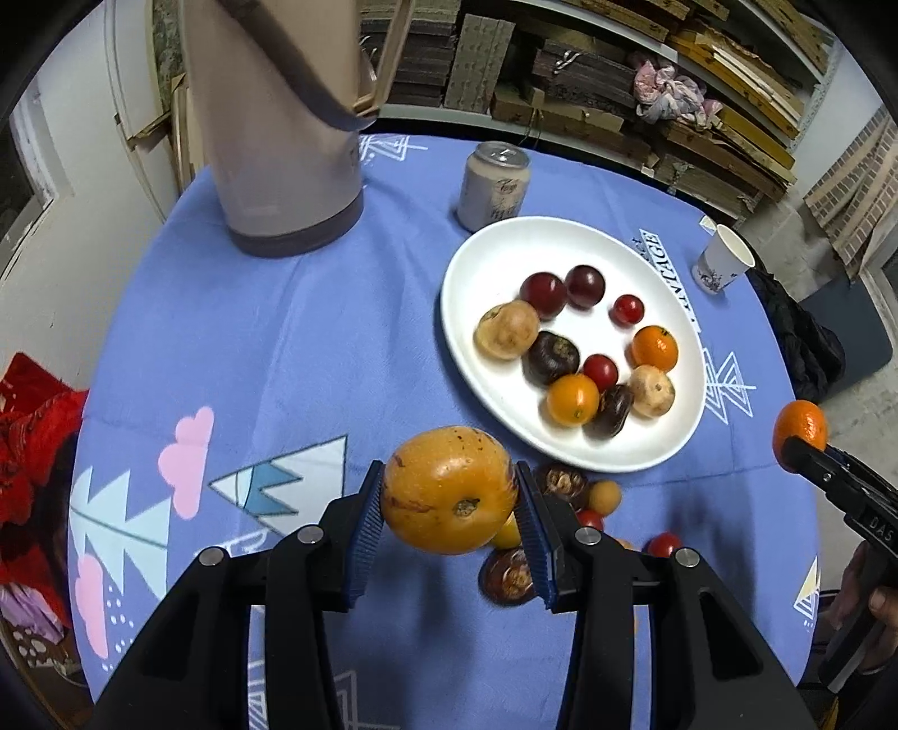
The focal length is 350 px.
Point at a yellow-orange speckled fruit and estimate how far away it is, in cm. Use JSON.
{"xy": [450, 490], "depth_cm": 9.2}
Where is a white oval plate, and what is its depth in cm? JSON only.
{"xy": [484, 274], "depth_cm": 29.4}
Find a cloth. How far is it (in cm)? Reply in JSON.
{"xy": [307, 366], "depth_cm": 24.9}
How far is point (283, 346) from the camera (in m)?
0.25
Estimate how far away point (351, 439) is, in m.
0.23
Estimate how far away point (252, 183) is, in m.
0.22
